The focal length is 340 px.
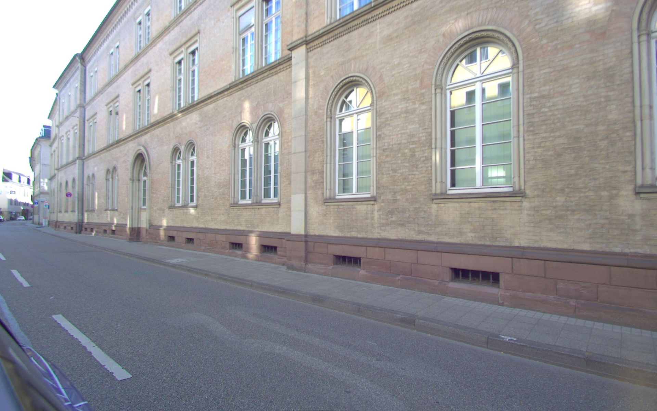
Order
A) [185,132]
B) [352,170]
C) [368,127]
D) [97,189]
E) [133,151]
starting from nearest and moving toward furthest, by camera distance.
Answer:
[368,127], [352,170], [185,132], [133,151], [97,189]

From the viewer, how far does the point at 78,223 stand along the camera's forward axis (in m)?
27.1

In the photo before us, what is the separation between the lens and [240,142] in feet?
39.7

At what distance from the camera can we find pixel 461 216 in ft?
20.0

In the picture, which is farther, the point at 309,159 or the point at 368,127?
the point at 309,159

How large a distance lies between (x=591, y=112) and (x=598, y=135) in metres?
0.34

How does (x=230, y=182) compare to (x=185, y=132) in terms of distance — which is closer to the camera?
(x=230, y=182)

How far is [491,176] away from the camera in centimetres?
647

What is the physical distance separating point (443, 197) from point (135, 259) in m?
11.2

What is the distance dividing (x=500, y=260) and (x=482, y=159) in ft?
5.70

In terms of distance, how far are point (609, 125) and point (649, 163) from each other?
0.67 metres

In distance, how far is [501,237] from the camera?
18.5 feet

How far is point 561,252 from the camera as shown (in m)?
5.04

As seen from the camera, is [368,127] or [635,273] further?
[368,127]

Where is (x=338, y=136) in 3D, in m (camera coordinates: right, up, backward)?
(0.39, 1.65, -8.49)

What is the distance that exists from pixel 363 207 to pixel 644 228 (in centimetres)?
458

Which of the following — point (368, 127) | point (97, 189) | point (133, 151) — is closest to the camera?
point (368, 127)

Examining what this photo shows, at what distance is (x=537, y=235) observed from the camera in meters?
5.26

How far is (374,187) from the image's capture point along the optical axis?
7.41 meters

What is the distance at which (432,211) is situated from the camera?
6.49 m

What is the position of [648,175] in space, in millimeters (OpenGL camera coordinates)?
(4216, 366, -4419)

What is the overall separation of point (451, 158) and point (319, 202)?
338 centimetres

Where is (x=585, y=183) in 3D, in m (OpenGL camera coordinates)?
(3.76, 0.29, -4.91)
